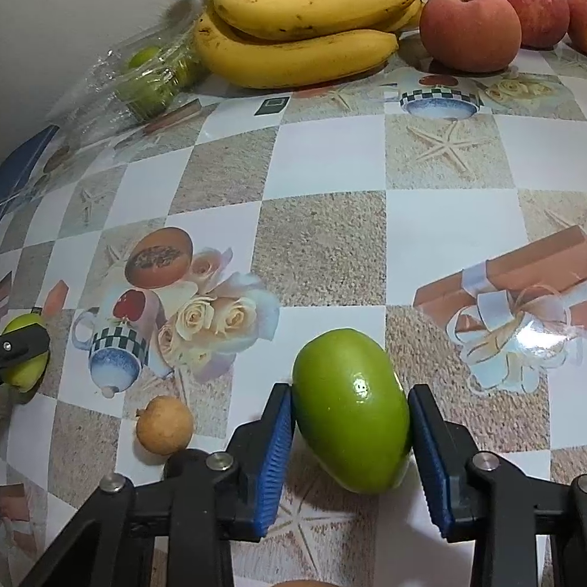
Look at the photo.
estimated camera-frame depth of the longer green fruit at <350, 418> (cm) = 10
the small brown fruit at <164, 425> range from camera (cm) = 13
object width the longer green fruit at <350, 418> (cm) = 3
